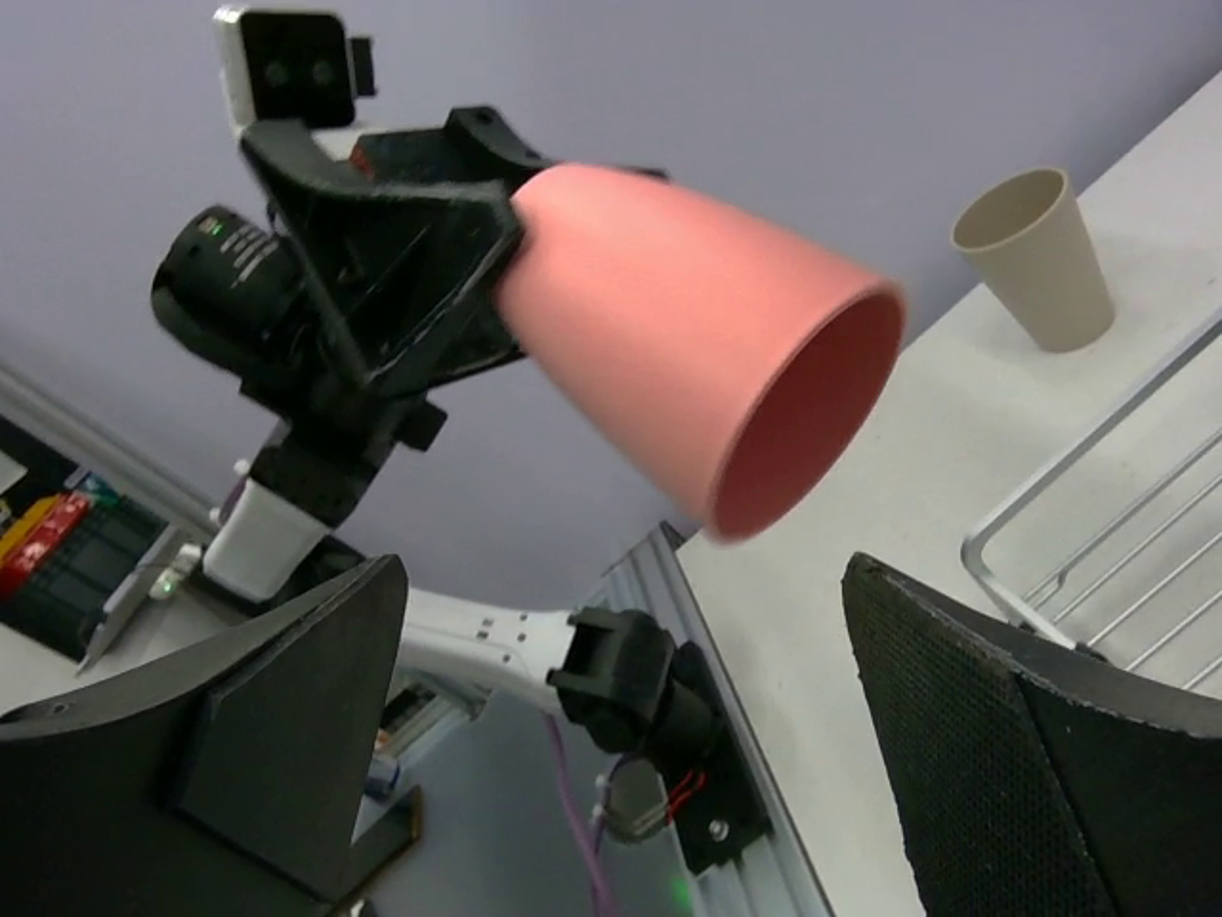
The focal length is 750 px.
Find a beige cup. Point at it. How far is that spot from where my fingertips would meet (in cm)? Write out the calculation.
Where the fingertips would meet: pixel (619, 561), depth ≈ 14.9 cm
Beige cup: pixel (1024, 239), depth ≈ 53.0 cm
Forward = object depth − fingertip depth = 53.0 − 14.9 = 38.1 cm
Right of the fingertips ≈ 28.5 cm
Down from the fingertips ≈ -18.2 cm
Distance = √(forward² + right² + down²) = √(38.1² + 28.5² + (-18.2)²) = 50.9 cm
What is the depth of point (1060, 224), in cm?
52.8
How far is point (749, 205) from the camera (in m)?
0.712
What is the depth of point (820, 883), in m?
0.467
